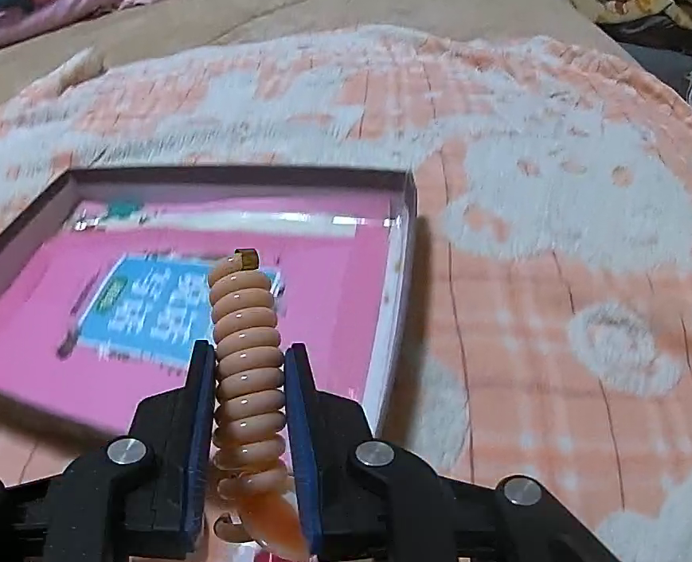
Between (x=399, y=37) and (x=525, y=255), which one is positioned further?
(x=399, y=37)

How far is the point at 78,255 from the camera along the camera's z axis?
344mm

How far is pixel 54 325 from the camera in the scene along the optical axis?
0.951 ft

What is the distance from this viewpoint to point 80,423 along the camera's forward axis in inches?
7.77

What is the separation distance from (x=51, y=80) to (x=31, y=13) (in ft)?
2.81

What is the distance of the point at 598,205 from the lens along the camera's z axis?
0.35 meters

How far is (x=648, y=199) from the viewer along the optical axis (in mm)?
350

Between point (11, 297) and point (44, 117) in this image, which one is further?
point (44, 117)

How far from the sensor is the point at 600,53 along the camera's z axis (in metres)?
0.54

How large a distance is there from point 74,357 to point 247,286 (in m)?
0.21

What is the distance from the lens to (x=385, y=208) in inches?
13.91

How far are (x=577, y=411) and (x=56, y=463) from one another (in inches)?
10.84

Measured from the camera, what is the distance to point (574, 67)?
55.7 centimetres

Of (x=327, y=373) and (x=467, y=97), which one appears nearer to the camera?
(x=327, y=373)

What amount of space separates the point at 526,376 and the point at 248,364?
0.18m

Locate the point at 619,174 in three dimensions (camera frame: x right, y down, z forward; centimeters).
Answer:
(24.9, -8.6, 38.0)

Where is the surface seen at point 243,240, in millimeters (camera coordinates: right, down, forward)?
(-74, -30, 347)

